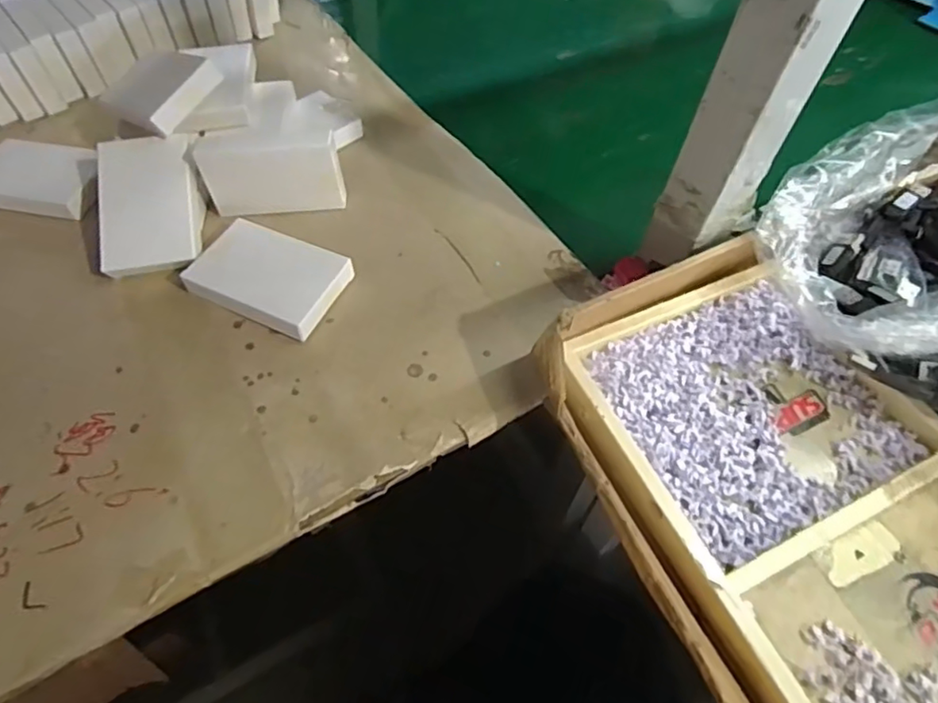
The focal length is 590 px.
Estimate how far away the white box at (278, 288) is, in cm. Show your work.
Edge pixels: (207, 247), (333, 304)
Actual size ~ 10.9 cm
Size in the image = sqrt((333 - 207)**2 + (304 - 247)**2) = 138 px
Depth = focal length * actual size / size in the image = 590 * 10.9 / 138 = 46.6 cm
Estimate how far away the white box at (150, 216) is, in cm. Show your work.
Edge pixels: (149, 136), (149, 273)
Actual size ~ 11.1 cm
Size in the image = 273 - 136 = 137 px
Depth = focal length * actual size / size in the image = 590 * 11.1 / 137 = 47.8 cm
